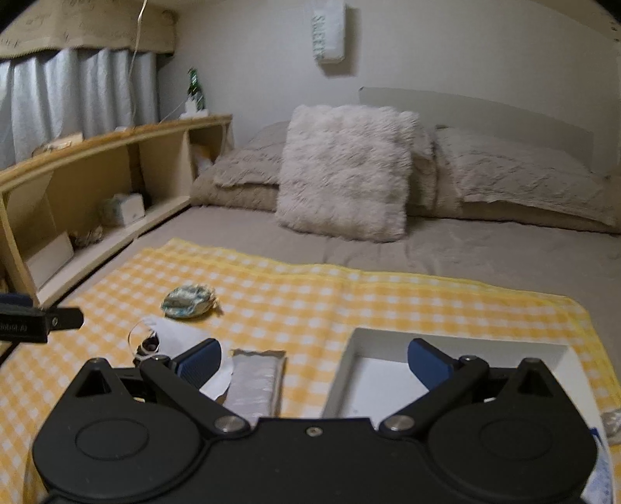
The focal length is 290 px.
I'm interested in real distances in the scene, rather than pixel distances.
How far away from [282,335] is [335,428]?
37.9 centimetres

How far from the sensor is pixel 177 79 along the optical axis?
1042 millimetres

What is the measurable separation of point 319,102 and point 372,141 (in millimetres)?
540

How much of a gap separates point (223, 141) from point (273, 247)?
0.75 meters

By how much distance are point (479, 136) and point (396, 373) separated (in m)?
0.94

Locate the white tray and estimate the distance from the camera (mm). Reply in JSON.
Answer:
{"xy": [342, 372], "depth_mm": 315}

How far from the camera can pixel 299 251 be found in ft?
2.17

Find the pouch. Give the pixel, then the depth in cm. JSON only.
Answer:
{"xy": [188, 302], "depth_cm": 43.6}

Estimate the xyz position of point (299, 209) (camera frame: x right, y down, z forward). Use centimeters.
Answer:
(-4.5, -15.5, 73.3)

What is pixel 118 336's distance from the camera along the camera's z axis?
1.265 ft

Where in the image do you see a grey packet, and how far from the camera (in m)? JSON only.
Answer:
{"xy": [255, 383], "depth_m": 0.321}

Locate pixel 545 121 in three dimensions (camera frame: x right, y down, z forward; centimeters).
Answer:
(98.6, -64.2, 82.8)

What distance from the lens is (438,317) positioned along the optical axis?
0.43 metres

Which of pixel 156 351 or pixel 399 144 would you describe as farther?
pixel 399 144

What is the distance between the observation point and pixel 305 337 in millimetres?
419

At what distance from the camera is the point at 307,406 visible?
1.026ft

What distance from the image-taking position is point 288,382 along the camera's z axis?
346mm

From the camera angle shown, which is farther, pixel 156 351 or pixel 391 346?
pixel 391 346

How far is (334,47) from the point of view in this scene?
32.51 inches

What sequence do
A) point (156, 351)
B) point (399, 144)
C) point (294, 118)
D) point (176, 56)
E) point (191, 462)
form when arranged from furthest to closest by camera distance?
point (176, 56)
point (294, 118)
point (399, 144)
point (156, 351)
point (191, 462)
